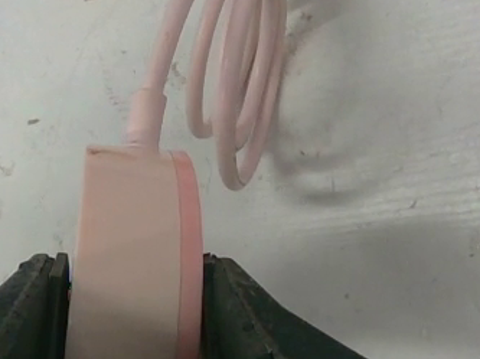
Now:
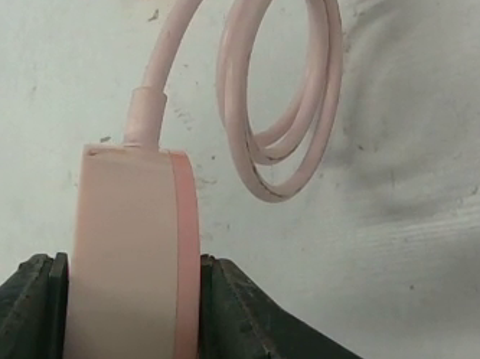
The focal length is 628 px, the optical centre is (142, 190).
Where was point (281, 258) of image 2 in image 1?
hidden
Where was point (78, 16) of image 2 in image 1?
out of view
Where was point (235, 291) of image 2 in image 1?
on the gripper
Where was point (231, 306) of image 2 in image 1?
on the gripper
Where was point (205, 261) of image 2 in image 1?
on the gripper
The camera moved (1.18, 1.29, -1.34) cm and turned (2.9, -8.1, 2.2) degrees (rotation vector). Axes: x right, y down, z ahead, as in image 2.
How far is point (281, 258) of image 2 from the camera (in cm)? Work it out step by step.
Same point in image 1: hidden, so can't triangulate
Depth ≈ 31.6 cm
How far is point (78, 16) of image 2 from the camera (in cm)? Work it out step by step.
Same point in image 1: out of view, so can't triangulate
Depth ≈ 49.8 cm
